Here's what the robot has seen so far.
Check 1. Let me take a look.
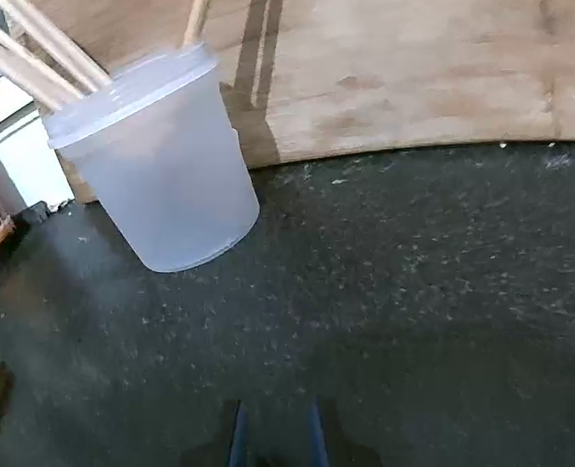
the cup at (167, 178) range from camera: 20.0 cm.
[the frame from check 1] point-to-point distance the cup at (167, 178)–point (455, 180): 14.7 cm.
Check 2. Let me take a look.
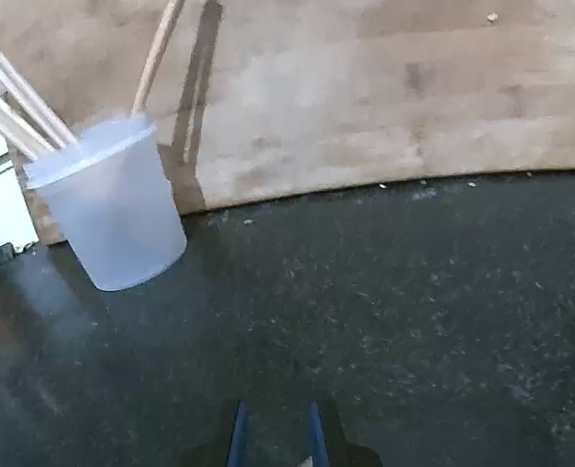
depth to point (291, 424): 15.2 cm.
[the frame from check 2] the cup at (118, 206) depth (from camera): 26.0 cm.
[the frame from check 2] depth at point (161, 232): 28.8 cm.
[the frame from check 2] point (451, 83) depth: 27.6 cm.
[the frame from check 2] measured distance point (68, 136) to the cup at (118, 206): 8.3 cm.
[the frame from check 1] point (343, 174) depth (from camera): 26.1 cm.
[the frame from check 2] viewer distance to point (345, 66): 29.1 cm.
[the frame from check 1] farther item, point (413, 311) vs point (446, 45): Point (446, 45).
